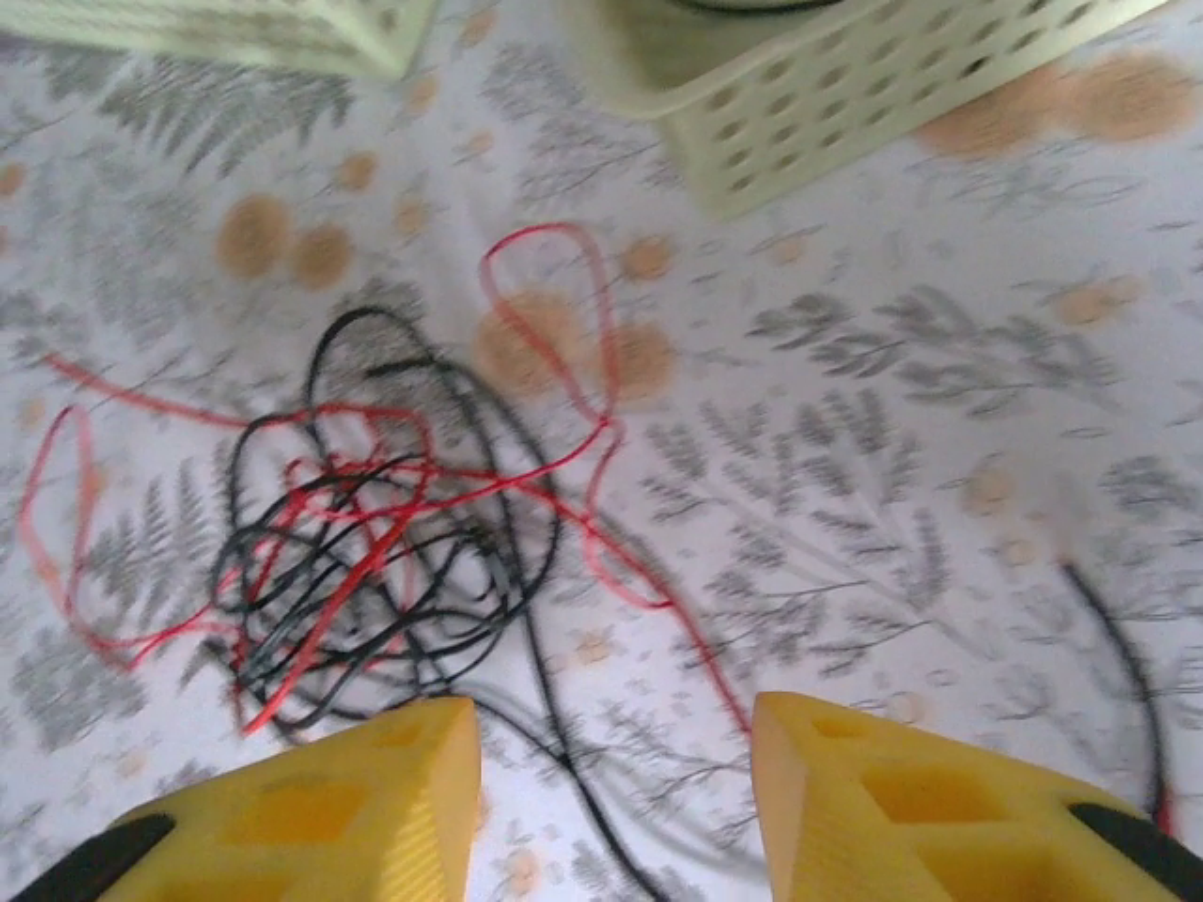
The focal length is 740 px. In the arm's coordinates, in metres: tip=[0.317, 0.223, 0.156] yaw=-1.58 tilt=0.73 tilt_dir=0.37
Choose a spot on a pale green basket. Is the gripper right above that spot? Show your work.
Pale green basket: at (762, 104)
Spot straight below the gripper: (758, 666)
Gap right in the picture ≈ 0.019 m
Gap up in the picture ≈ 0.143 m
Picture right, in the arm's axes = (cos(yaw), sin(yaw)) = (cos(-1.58), sin(-1.58)) = (-0.009, -1.000)
Picture up, in the arm's axes = (-sin(yaw), cos(yaw)) = (1.000, -0.009)
Move = gap right × picture right + gap up × picture up = 0.019 × (-0.009, -1.000) + 0.143 × (1.000, -0.009) = (0.143, -0.020) m
Target = tip + move = (0.317, 0.223) + (0.143, -0.020) = (0.460, 0.203) m
Distance to move = √(0.143² + (-0.020)²) = 0.144 m
Lined up (within 0.02 m)? 0.144 ≥ 0.02, so no
